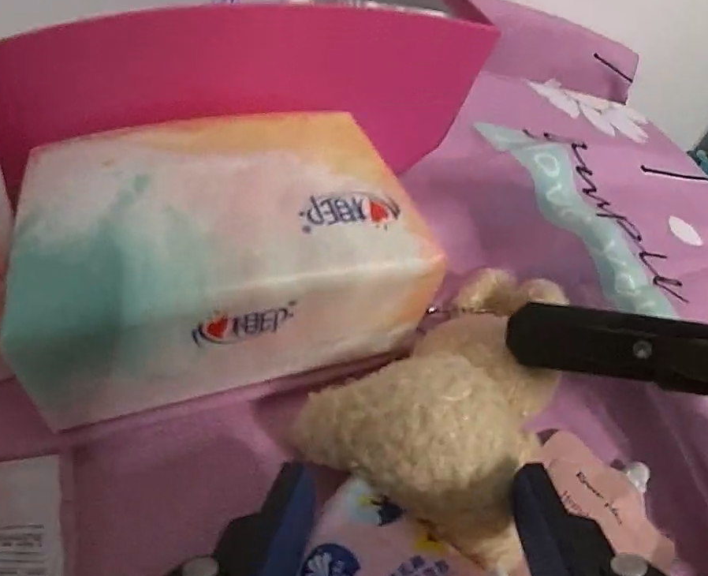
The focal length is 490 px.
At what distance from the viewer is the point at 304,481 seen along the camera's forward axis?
0.103m

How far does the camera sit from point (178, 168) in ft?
0.438

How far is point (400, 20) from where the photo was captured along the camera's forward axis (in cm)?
16.2

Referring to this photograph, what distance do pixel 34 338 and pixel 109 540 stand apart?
0.208 feet

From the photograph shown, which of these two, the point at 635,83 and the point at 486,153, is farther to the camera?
the point at 635,83

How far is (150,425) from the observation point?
0.139m

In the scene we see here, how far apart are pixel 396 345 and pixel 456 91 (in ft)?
0.395

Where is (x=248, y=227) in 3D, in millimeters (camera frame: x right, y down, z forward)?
(-28, -16, 125)

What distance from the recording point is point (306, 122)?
168 mm

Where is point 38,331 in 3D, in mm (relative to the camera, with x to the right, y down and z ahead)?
(-75, 7, 97)

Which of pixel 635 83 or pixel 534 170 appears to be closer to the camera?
pixel 534 170

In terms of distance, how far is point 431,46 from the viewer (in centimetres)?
17.7

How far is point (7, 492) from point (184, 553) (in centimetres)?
5.9

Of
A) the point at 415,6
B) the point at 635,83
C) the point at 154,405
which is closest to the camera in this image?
the point at 154,405

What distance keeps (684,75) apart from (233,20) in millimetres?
674

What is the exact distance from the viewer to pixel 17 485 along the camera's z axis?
0.362ft

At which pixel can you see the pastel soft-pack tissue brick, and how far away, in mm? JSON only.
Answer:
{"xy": [210, 263], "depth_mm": 117}

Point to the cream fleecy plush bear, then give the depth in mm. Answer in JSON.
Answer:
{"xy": [431, 428], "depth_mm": 112}

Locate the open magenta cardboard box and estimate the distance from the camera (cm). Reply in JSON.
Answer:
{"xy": [242, 57], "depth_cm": 15.2}

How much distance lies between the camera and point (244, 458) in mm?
141
